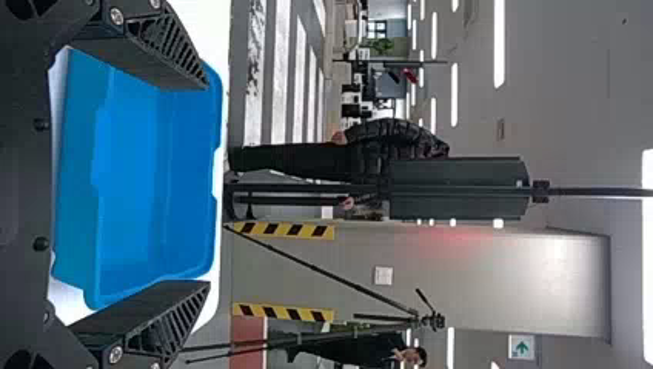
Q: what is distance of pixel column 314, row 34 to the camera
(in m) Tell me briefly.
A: From the lens, pixel column 314, row 34 is about 5.57 m away.
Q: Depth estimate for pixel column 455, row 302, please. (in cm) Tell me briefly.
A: The camera sees pixel column 455, row 302 at a depth of 240 cm.
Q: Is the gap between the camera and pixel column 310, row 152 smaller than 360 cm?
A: Yes
